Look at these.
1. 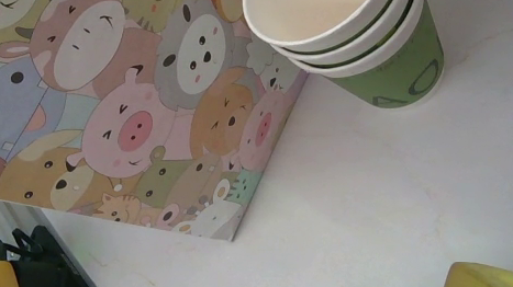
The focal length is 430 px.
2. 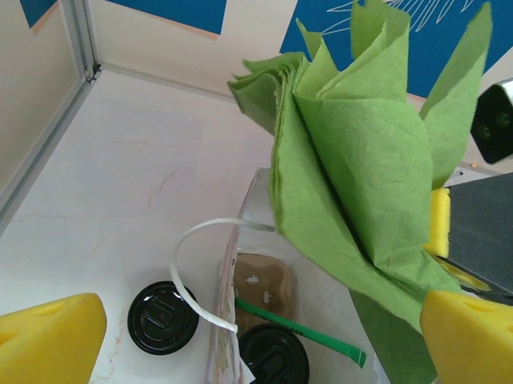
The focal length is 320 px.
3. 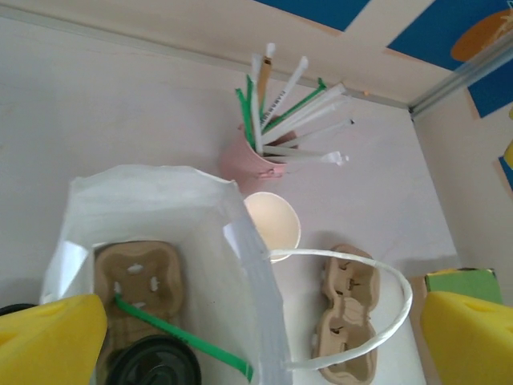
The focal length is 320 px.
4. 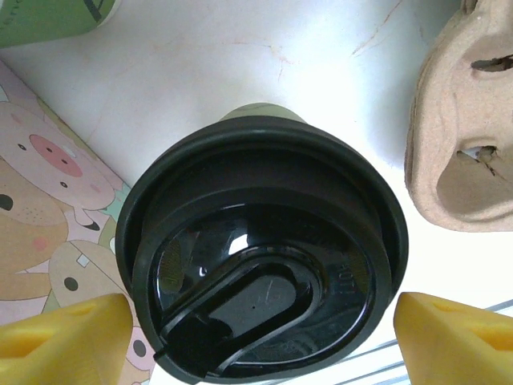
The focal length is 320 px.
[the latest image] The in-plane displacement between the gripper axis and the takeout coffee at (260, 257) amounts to 1mm to the left and 24mm up.
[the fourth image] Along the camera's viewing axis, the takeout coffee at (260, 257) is 78mm out.
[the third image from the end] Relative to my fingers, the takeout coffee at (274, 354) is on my right.
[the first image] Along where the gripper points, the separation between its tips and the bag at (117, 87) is 156mm.
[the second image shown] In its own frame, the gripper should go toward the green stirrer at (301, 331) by 47mm to the right and 224mm down.
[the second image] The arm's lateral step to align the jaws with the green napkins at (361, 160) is 35mm to the right.
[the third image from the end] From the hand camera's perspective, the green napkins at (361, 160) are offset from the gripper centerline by 33mm up.
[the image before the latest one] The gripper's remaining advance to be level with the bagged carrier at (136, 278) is 263mm.
